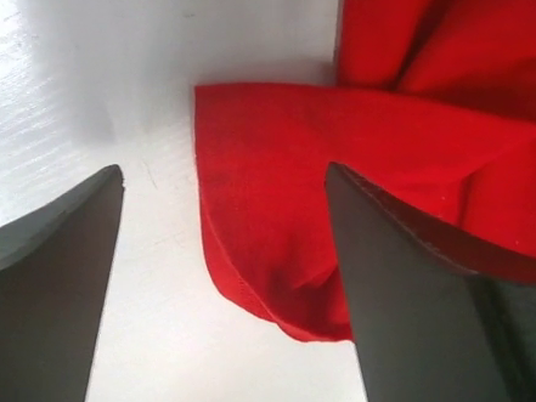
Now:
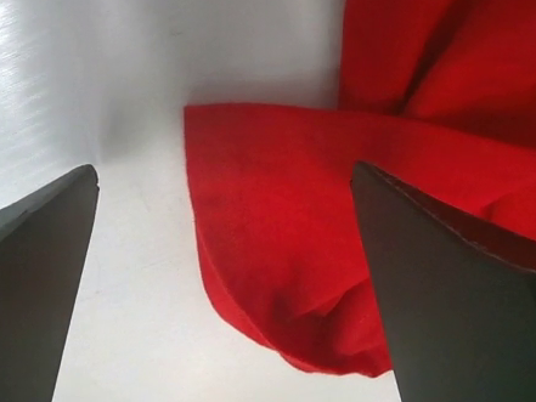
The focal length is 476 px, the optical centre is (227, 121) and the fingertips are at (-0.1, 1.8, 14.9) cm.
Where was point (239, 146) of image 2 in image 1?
[246, 123]
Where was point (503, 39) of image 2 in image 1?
[487, 19]
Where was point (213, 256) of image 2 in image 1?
[218, 232]
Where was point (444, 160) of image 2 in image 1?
[433, 132]
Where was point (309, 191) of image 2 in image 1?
[310, 164]
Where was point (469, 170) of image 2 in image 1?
[456, 140]
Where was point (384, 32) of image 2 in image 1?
[382, 13]
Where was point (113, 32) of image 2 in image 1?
[131, 14]
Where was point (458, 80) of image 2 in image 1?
[446, 57]
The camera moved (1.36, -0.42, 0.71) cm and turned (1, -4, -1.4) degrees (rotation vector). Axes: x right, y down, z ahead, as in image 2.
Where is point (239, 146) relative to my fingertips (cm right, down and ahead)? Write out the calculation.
Match in image 1: (246, 123)
Lens distortion: small
Without the rotation = (246, 123) rotated by (-1, 4, 1.4) degrees = (279, 132)
Parallax in x = 279 - 239 = 40 px
Pixels from centre = 279 - 227 = 52 px
Depth = (focal length * move right - pixels from centre * move ahead) / parallax = (476 * 1.36 - 52 * 0.71) / 40 = (647.36 - 36.92) / 40 = 610.44 / 40 = 15.3 cm
Right of the camera = (x - centre x) * depth / focal length = (239 - 227) * 15.3 / 476 = 0.4 cm
Down from the camera = (y - centre y) * depth / focal length = (146 - 121) * 15.3 / 476 = 0.8 cm
Offset = (right, down, depth) - fingertips = (0.4, 0.8, 15.3) - (-0.1, 1.8, 14.9) = (0.5, -1.0, 0.4) cm
If I closed now, would that point be between the fingertips? maybe
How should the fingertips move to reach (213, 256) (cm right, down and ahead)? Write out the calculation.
Match in image 1: (218, 232)
Lens distortion: small
Without the rotation = (218, 232) rotated by (-1, 4, 1.4) degrees = (248, 241)
Parallax in x = 248 - 213 = 35 px
Pixels from centre = 248 - 227 = 21 px
Depth = (focal length * move right - pixels from centre * move ahead) / parallax = (476 * 1.36 - 21 * 0.71) / 35 = (647.36 - 14.91) / 35 = 632.45 / 35 = 18.1 cm
Right of the camera = (x - centre x) * depth / focal length = (213 - 227) * 18.1 / 476 = -0.5 cm
Down from the camera = (y - centre y) * depth / focal length = (256 - 121) * 18.1 / 476 = 5.1 cm
Offset = (right, down, depth) - fingertips = (-0.5, 5.1, 18.1) - (-0.1, 1.8, 14.9) = (-0.4, 3.3, 3.2) cm
If I closed now, would that point be between the fingertips? no
